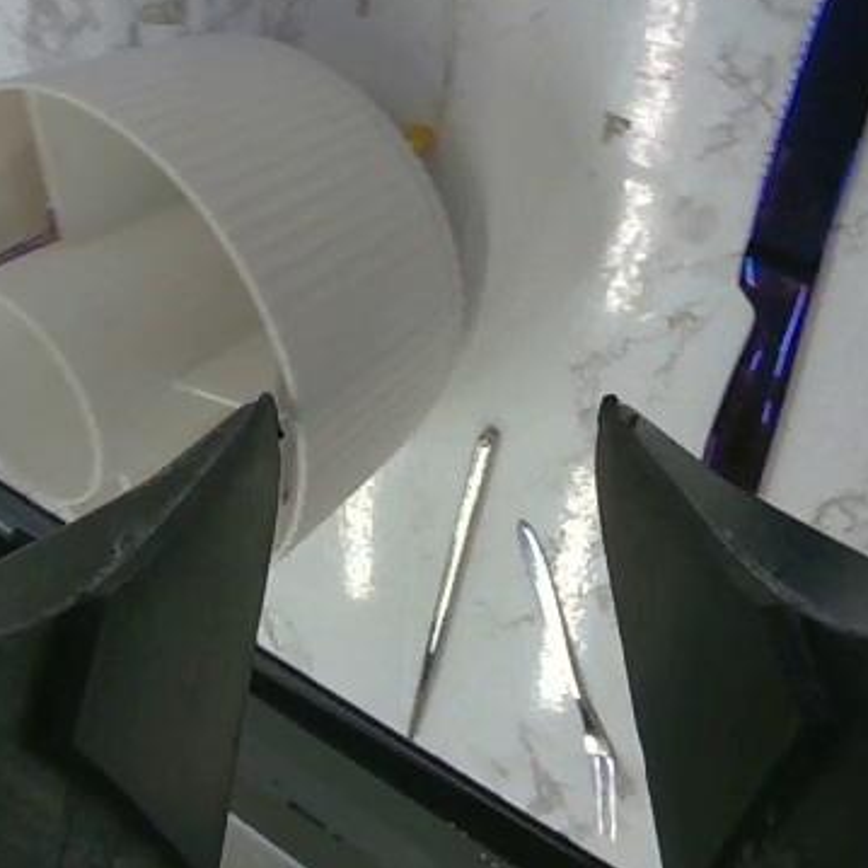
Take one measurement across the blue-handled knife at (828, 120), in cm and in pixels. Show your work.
Physical size ≈ 1.7 cm
Opposite edges: (787, 108), (861, 130)
Size in pixels = √((861 - 787)² + (130 - 108)²) = 77 px
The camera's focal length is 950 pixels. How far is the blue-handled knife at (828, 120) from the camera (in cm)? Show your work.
Depth = focal length × physical size / size in pixels = 950 × 1.7 / 77 = 21.0 cm
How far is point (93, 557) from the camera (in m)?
0.088
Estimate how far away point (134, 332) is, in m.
0.231
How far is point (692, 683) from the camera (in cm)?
9.7
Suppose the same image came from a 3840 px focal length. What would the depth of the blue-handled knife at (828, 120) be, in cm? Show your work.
Depth = focal length × physical size / size in pixels = 3840 × 1.7 / 77 = 84.8 cm
